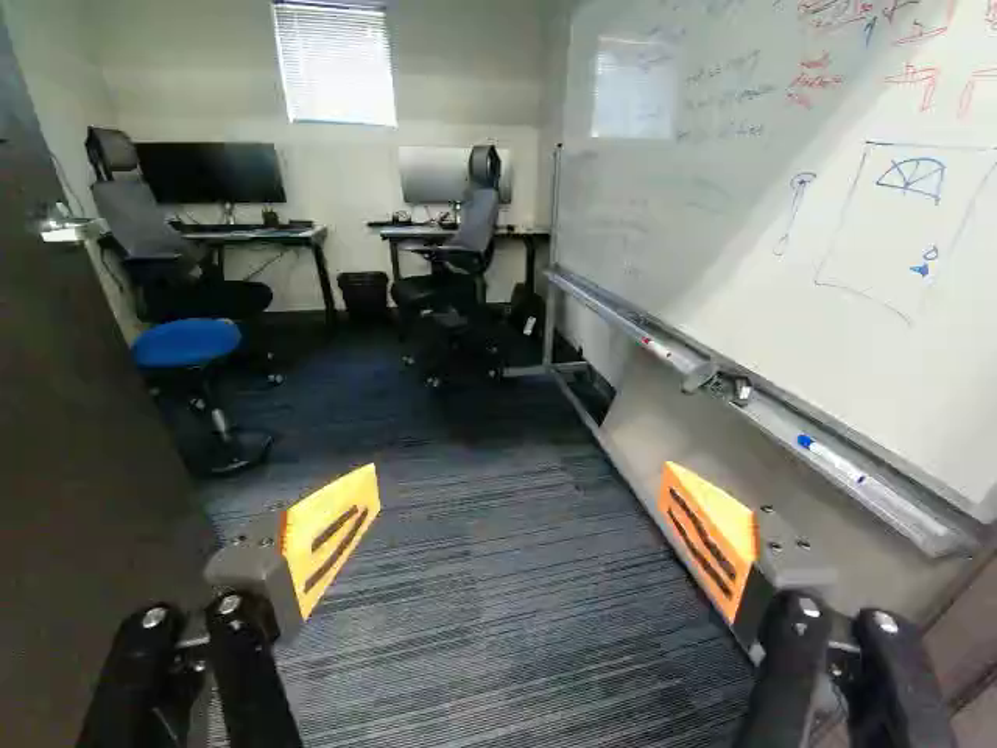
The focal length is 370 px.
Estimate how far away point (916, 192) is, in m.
0.50
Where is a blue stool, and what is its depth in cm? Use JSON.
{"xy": [181, 349], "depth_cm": 126.9}
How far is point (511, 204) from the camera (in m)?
3.12
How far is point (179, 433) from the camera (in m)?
1.70
